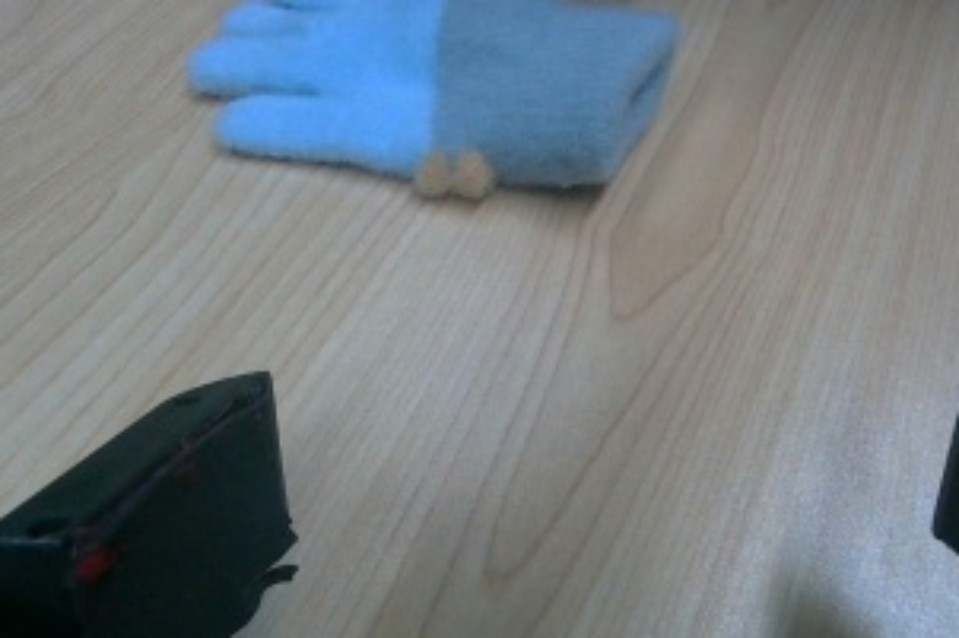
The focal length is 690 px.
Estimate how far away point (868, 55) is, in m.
0.191
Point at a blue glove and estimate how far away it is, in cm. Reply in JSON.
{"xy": [458, 93], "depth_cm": 16.6}
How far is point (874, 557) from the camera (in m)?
0.115
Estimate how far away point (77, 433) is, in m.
0.133
